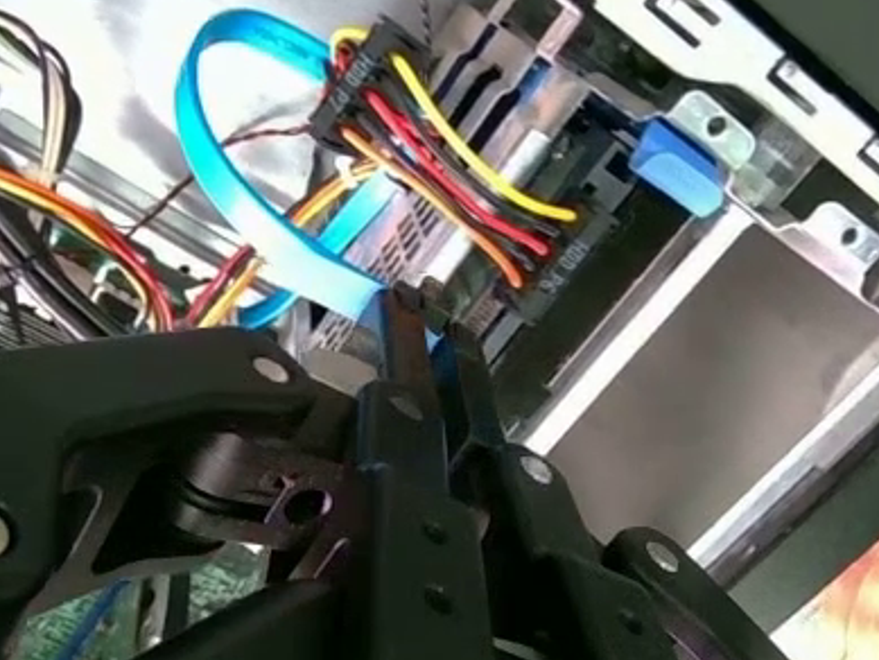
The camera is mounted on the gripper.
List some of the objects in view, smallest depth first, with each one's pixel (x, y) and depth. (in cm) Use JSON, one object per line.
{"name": "blue plastic latch", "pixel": [663, 157], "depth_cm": 15.0}
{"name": "black power connector", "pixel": [369, 66], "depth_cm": 15.5}
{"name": "multicolored wire bundle", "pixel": [401, 129], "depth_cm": 16.2}
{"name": "blue flat cable", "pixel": [297, 263], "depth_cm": 16.9}
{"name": "blue flat cable", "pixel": [362, 209], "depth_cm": 23.9}

